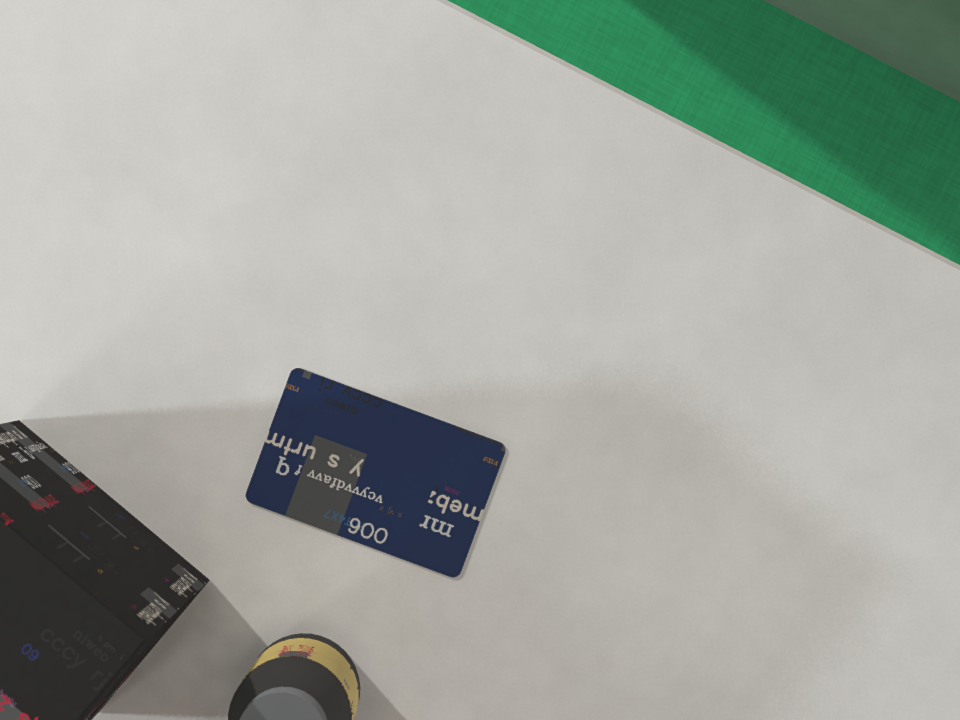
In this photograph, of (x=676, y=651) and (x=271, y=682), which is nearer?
(x=271, y=682)

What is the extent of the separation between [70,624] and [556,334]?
249mm

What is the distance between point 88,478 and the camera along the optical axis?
3.010 ft

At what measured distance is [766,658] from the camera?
920 millimetres

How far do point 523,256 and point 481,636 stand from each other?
0.144 meters

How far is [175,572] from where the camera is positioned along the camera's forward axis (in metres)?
0.879

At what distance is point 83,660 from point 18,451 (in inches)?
5.39

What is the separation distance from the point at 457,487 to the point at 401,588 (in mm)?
43

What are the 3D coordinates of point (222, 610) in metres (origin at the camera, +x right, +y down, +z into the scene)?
(-0.097, 0.094, 0.919)

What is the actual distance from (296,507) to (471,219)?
12.6 cm

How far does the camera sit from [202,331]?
36.14 inches

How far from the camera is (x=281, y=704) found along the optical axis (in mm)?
812

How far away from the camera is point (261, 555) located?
3.016 ft

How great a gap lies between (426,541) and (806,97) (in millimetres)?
929

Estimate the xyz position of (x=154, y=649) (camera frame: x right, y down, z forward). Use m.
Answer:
(-0.122, 0.109, 0.920)

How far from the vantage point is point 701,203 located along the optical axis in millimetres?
917

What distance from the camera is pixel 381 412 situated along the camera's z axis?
91.8 centimetres

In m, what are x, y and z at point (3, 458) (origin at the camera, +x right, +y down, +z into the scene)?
(-0.161, 0.033, 0.829)

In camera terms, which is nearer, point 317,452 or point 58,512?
point 58,512

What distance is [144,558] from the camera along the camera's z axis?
0.859 metres
